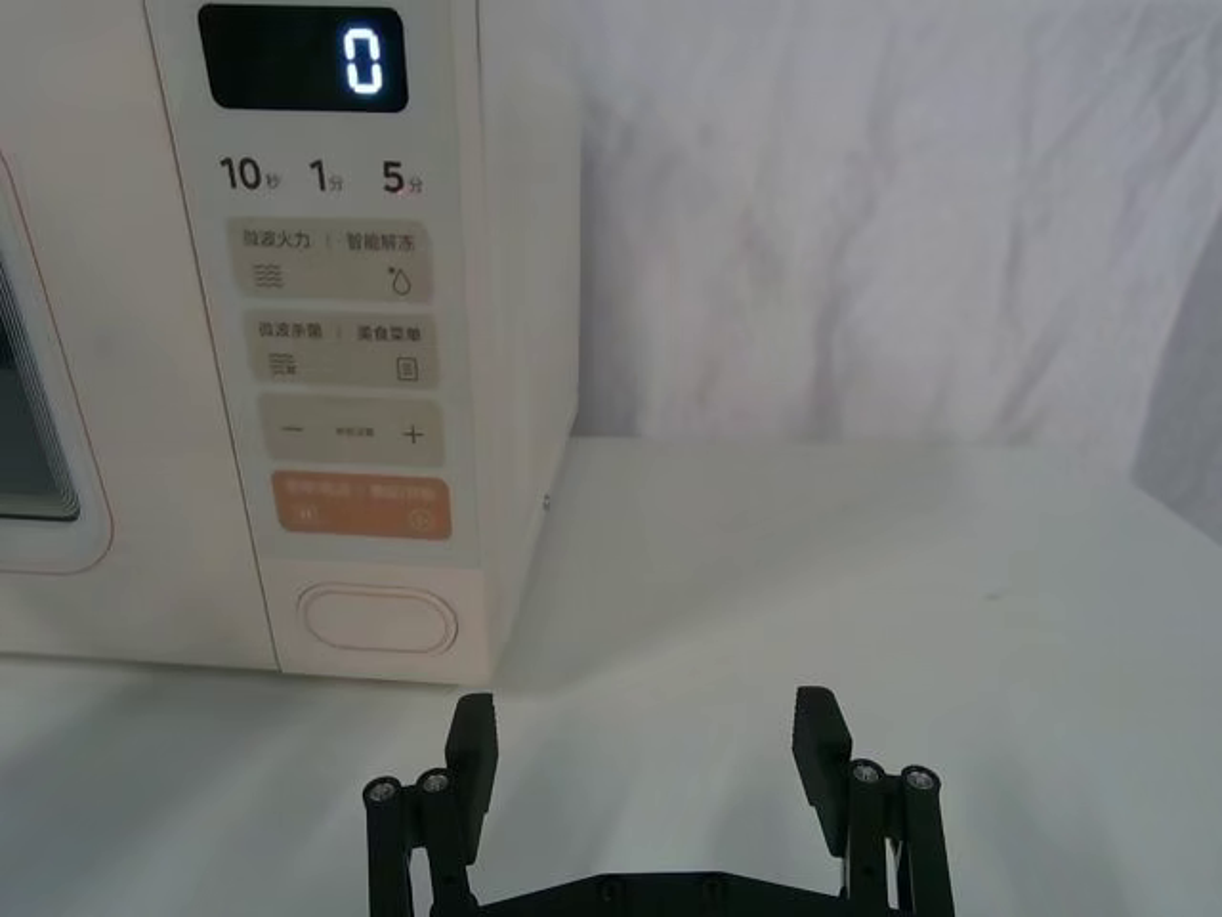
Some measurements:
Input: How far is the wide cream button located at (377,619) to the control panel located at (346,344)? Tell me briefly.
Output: 0.101 meters or so.
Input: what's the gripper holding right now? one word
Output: Nothing
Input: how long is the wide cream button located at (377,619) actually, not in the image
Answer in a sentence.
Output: I'd say 0.057 meters.
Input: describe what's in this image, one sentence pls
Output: A black two-fingered gripper is open over a white surface, with a cream microwave with a lit display and Chinese-labelled buttons on the left and a wrinkled white cloth behind.
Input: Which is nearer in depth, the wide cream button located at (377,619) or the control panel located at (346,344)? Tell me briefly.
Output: Closer: the control panel
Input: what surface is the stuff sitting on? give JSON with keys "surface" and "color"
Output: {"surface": "flat tabletop", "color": "white"}
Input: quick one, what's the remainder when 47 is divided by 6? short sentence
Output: The remainder is 5.
